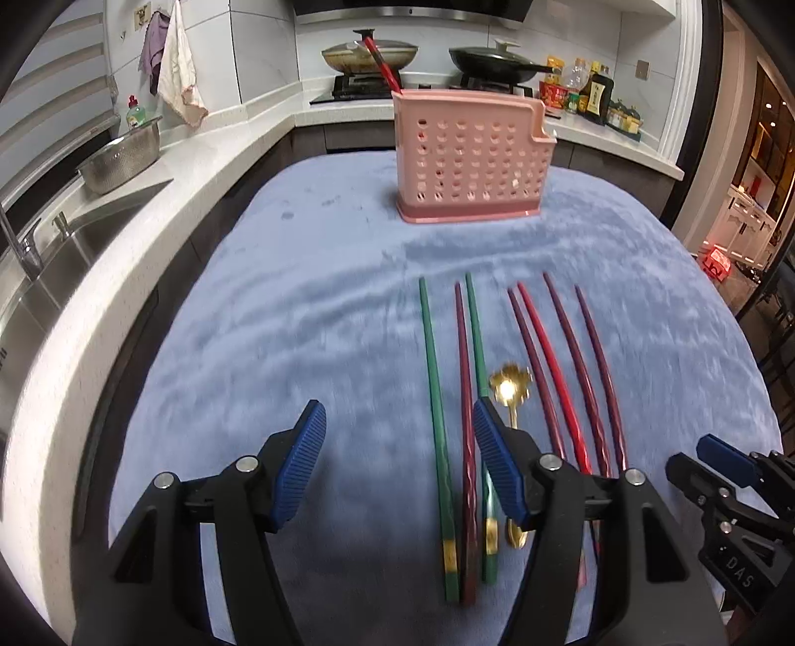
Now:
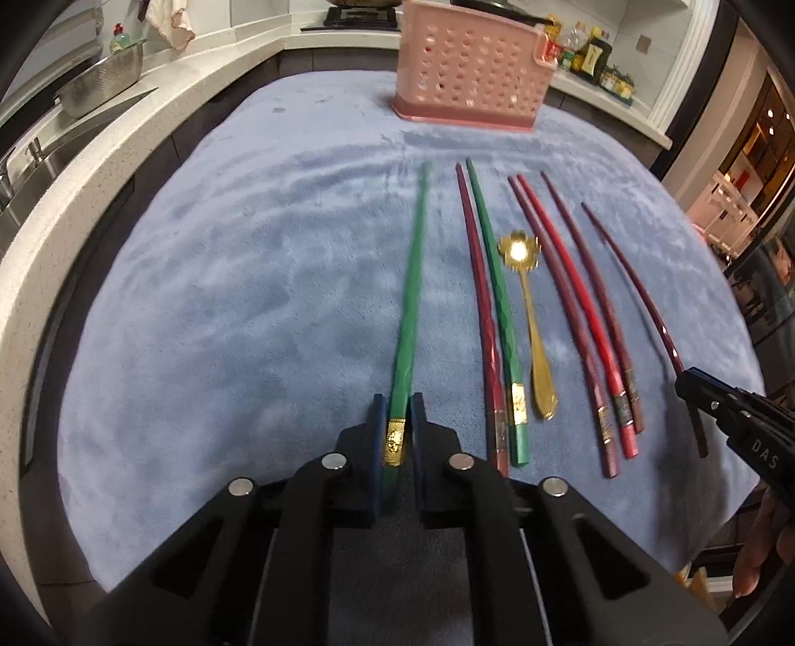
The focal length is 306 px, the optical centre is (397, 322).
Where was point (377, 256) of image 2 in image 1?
[374, 407]
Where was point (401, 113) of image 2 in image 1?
[405, 215]
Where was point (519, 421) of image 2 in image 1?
[490, 552]
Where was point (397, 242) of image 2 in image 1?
[392, 391]
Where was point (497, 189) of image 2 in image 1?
[496, 307]
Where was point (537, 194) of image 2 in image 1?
[537, 305]
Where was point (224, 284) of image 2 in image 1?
[245, 430]
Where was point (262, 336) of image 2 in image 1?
hidden
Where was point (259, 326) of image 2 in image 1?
hidden
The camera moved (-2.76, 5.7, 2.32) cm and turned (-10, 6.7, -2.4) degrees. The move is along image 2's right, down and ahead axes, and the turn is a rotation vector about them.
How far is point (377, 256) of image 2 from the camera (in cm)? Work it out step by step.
Same point in image 1: (374, 407)
Lens distortion: small
Without the rotation = (374, 407) rotated by (10, -6.7, 2.4) degrees = (336, 351)
Shift in y = 351 - 256 = 95 px
Pixels from centre = 351 - 322 = 29 px
Depth = (focal length × move down - pixels from centre × move ahead) / shift = (306 × 5.7 - 29 × 2.32) / 95 = (1744.2 - 67.28) / 95 = 1676.92 / 95 = 17.7 cm
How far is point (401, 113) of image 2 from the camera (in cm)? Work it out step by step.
Same point in image 1: (405, 215)
Lens distortion: too large to triangulate
Estimated depth ≈ 28.9 cm
